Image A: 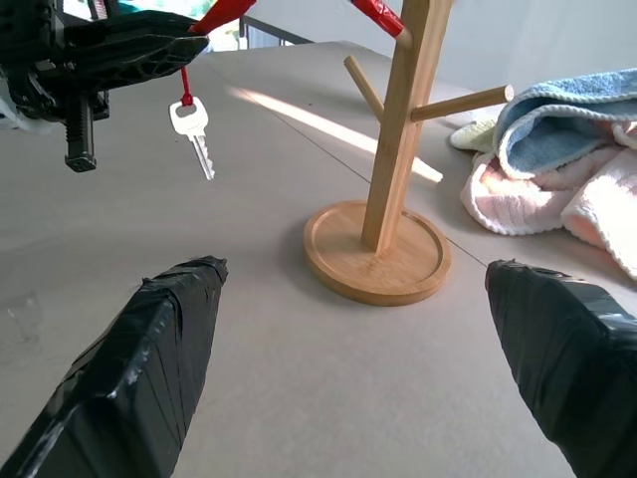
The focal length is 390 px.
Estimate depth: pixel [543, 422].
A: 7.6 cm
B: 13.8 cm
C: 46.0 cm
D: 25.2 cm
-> A
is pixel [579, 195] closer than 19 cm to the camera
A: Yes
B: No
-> B
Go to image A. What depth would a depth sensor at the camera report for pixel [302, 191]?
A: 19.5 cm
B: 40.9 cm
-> B
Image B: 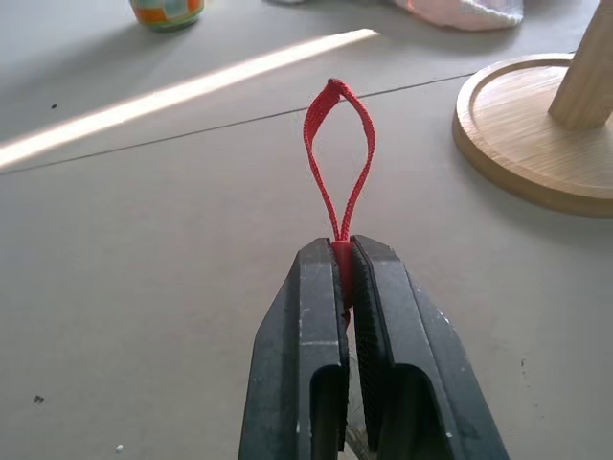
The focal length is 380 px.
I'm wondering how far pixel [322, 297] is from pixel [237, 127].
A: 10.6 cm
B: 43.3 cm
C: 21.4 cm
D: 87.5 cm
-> C
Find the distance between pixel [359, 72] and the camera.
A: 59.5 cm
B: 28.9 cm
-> B
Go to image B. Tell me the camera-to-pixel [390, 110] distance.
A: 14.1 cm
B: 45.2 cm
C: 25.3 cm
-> C
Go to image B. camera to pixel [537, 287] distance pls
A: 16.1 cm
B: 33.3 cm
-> A
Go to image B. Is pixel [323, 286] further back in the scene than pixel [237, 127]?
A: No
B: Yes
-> A
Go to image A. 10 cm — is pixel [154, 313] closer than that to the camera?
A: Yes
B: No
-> A
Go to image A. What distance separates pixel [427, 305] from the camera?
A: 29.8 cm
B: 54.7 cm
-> A
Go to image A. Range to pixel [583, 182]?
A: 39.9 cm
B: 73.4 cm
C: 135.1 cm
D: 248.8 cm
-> A
